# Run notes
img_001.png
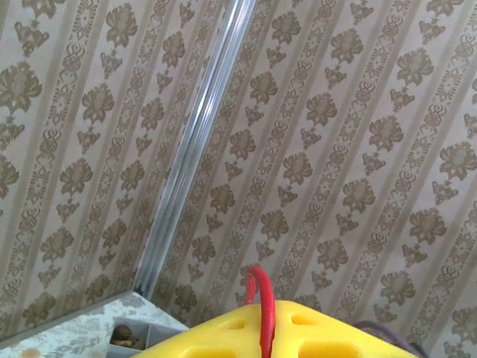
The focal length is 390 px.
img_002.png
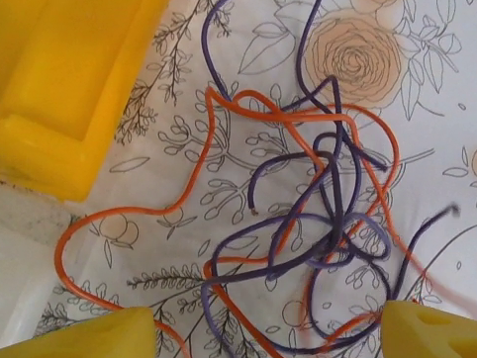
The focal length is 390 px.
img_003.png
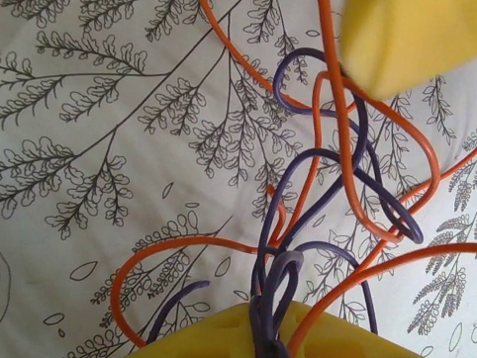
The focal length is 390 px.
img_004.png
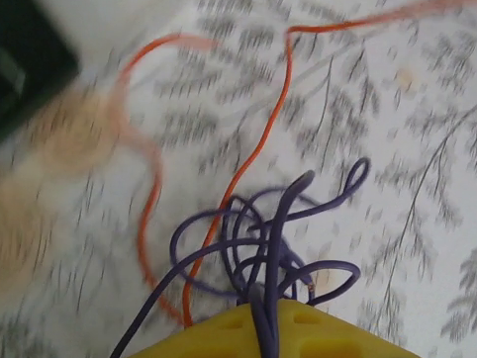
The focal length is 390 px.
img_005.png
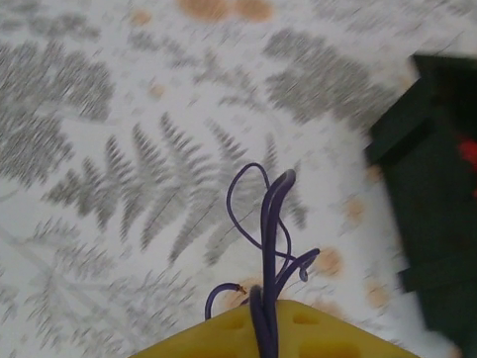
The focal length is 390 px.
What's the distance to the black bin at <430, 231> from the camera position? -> Roughly 223 millimetres
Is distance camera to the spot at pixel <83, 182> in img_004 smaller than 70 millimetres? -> Nope
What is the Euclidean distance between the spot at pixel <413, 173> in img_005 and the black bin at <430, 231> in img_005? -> Roughly 37 millimetres
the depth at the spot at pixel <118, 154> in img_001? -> Roughly 757 millimetres
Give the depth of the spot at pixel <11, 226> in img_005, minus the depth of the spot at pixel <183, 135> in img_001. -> -694 millimetres
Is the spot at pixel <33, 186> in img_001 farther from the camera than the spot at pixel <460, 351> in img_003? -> Yep
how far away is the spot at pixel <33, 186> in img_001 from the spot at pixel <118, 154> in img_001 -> Roughly 170 millimetres
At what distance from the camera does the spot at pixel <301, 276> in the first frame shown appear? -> Roughly 824 millimetres
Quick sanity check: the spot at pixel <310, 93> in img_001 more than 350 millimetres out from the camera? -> Yep
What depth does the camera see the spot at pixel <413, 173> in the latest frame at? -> Roughly 236 millimetres
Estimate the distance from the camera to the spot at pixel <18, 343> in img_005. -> Roughly 195 millimetres
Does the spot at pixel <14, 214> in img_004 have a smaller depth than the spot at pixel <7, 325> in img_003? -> Nope
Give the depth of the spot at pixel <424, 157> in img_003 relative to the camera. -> Roughly 138 millimetres
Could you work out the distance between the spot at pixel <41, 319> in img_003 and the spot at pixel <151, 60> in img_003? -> Roughly 72 millimetres
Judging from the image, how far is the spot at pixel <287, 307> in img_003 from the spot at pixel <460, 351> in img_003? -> Roughly 99 millimetres
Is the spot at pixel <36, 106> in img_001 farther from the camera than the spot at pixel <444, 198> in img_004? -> Yep
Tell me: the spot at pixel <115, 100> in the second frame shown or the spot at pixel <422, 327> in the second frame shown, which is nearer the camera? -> The spot at pixel <422, 327> in the second frame shown
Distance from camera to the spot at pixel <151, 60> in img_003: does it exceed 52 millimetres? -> Yep
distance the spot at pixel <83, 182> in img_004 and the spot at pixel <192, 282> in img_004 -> Roughly 47 millimetres
